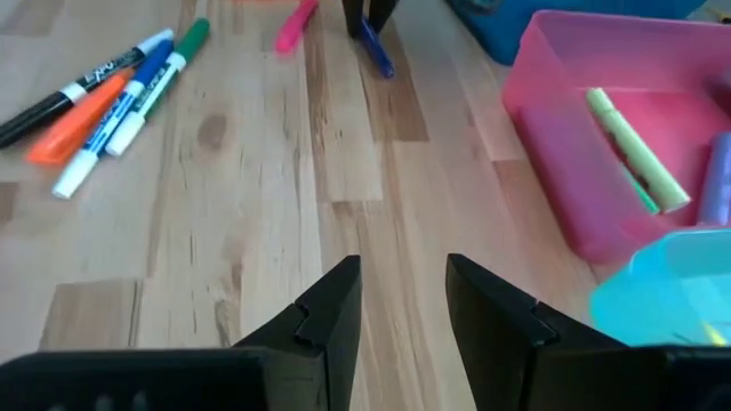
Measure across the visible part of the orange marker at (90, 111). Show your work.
Real size ≈ 8.5 cm
Edges: (38, 164), (133, 69)
Apparent size = √((133 − 38)² + (164 − 69)²) = 134 px
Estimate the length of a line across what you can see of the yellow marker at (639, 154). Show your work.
Real size ≈ 11.9 cm
Edges: (590, 89), (679, 207)
Apparent size = √((679 − 590)² + (207 − 89)²) = 148 px
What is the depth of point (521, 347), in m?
0.062
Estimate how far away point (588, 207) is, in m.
0.230
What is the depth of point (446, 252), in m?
0.231
